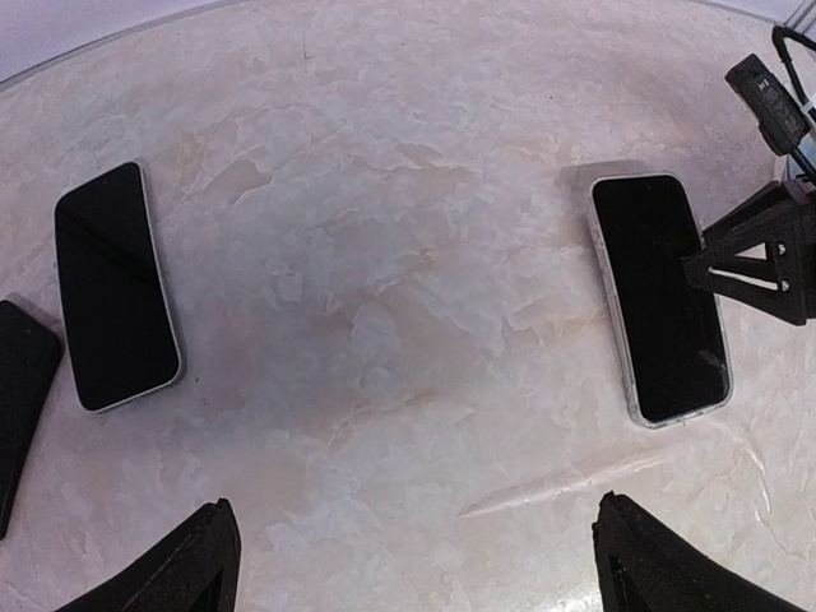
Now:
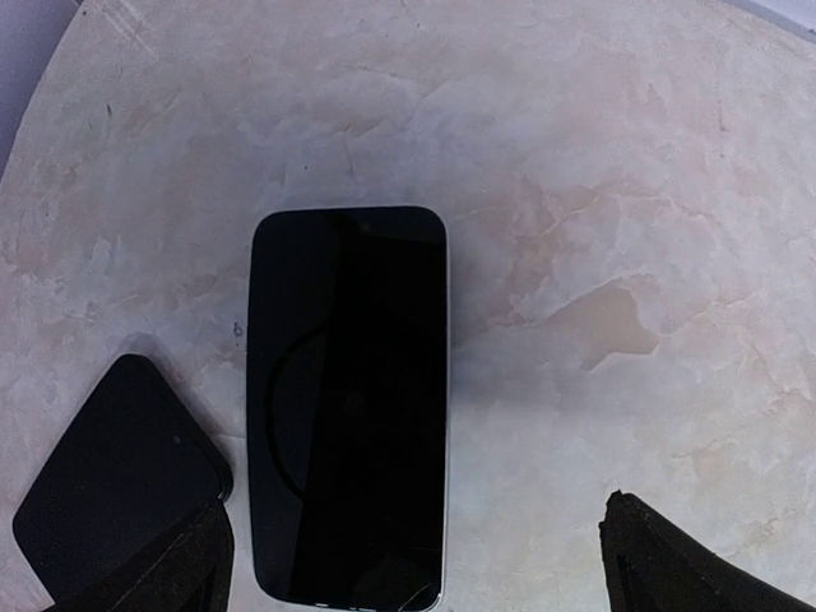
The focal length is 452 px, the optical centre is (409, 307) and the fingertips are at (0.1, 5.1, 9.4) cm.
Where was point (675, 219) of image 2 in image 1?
[273, 115]
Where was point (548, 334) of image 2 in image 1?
[206, 196]
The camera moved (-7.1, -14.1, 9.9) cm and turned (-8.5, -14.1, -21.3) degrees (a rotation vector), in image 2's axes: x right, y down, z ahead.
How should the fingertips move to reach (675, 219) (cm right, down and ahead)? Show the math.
In image 1: (273, 115)
Lens distortion: too large to triangulate
Depth ≈ 15.4 cm
Right of the camera ≈ 10.5 cm
Down from the camera ≈ -3.4 cm
From the fingertips = (right, down, depth) - fingertips = (10.5, -3.4, 15.4) - (0.1, 5.1, 9.4) = (10.4, -8.5, 6.0) cm
Is that point where the fingertips would close? no
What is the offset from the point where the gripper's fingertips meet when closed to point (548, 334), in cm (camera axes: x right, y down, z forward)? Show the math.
In image 1: (206, 196)
Lens distortion: too large to triangulate
Depth ≈ 15.2 cm
Right of the camera ≈ 4.9 cm
Down from the camera ≈ 1.0 cm
From the fingertips = (right, down, depth) - fingertips = (4.9, 1.0, 15.2) - (0.1, 5.1, 9.4) = (4.8, -4.1, 5.8) cm
Is that point where the fingertips would close? no
